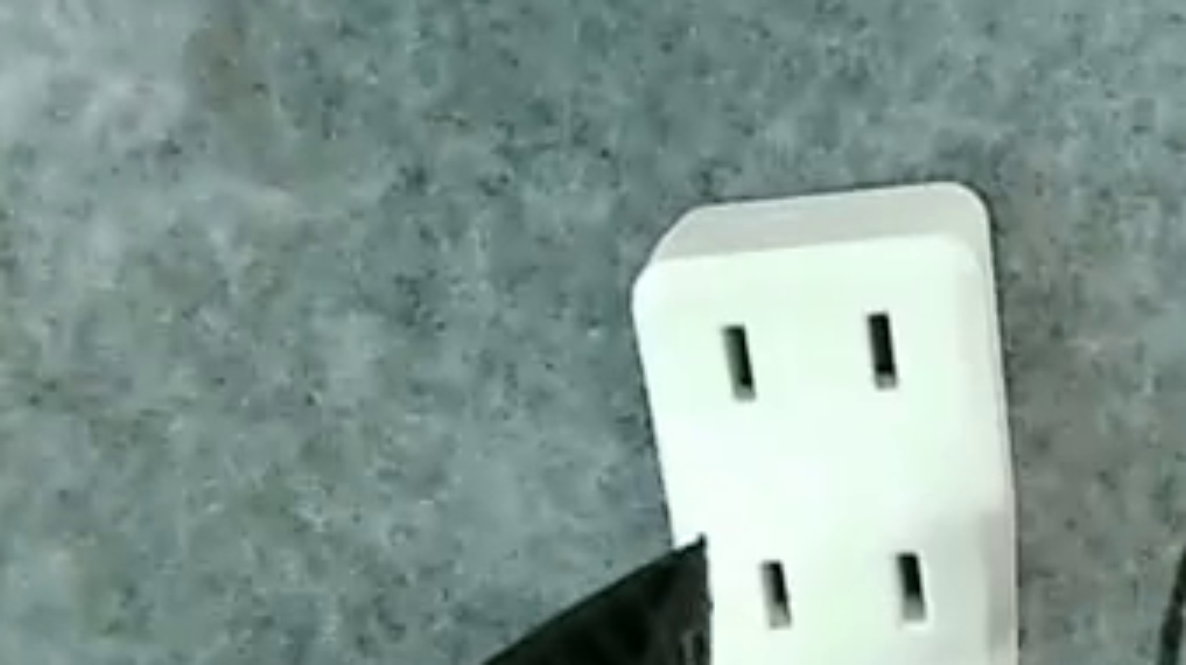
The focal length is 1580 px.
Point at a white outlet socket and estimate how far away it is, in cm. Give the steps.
Position in the image: (834, 470)
Edges: (671, 508), (1012, 473)
Size in the image = sqrt((1012 - 671)^2 + (508 - 473)^2) = 343 px
Actual size ≈ 2.9 cm
Depth = focal length * actual size / size in the image = 1580 * 2.9 / 343 = 13.4 cm
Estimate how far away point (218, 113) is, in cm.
14.8
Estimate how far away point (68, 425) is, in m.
0.161
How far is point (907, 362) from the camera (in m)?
0.126
